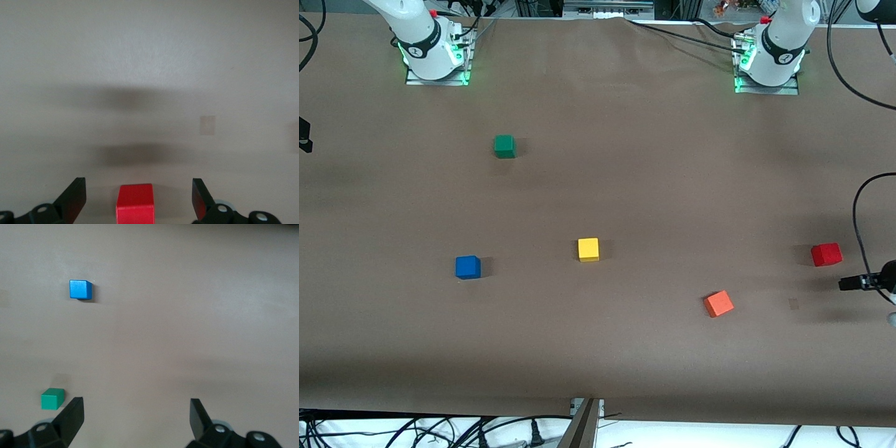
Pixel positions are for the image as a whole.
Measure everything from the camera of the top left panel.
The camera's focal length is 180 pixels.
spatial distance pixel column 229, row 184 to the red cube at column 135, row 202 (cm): 15
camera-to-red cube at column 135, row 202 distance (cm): 24
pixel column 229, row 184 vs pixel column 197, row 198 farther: pixel column 229, row 184
